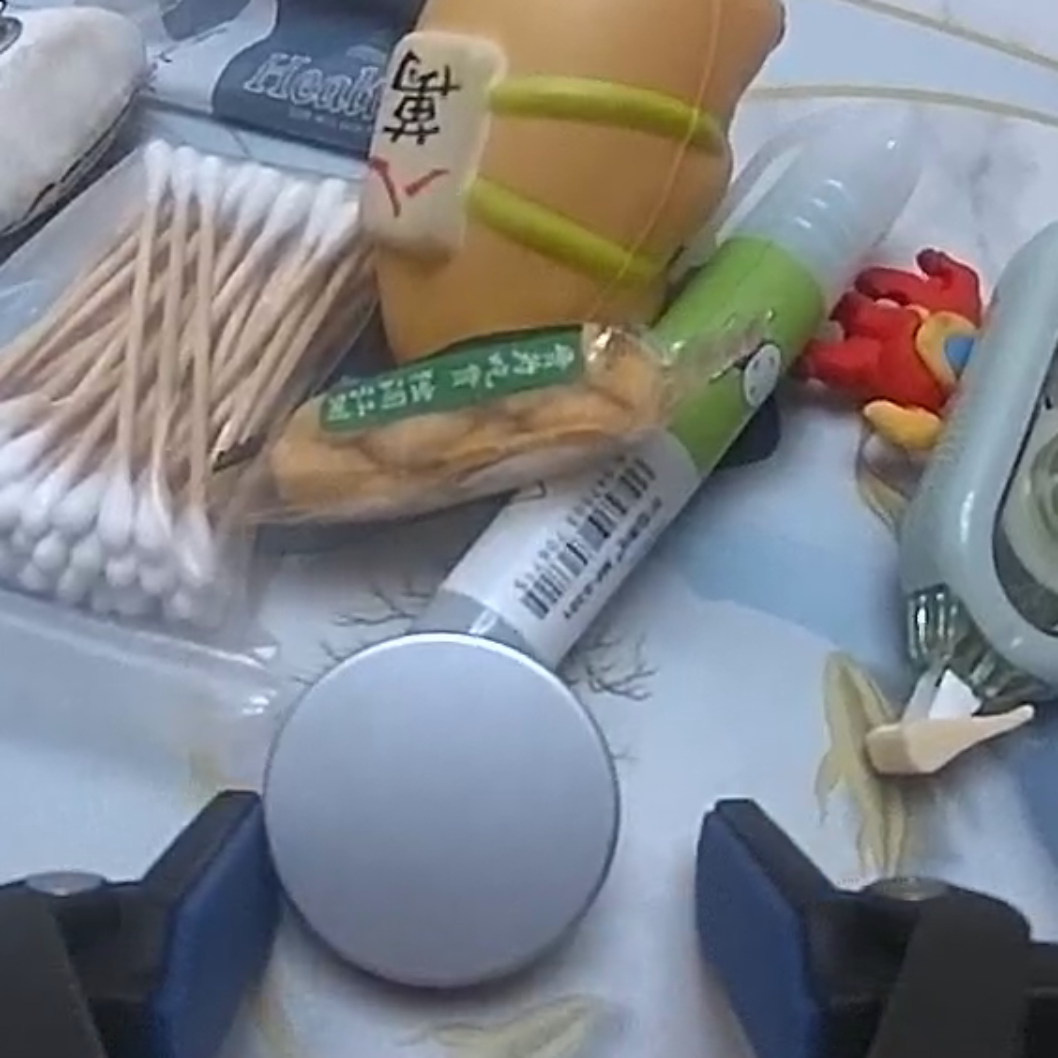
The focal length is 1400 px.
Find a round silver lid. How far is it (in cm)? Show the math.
Location: (443, 781)
Edges: (342, 662), (538, 956)
Apparent span = √((538 − 342)² + (956 − 662)²) = 353 px
Actual span ≈ 3.9 cm
Depth = focal length × actual span ÷ apparent span = 1400 × 3.9 ÷ 353 = 15.5 cm
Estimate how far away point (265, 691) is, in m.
0.171
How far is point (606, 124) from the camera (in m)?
0.171
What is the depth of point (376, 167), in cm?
18.1
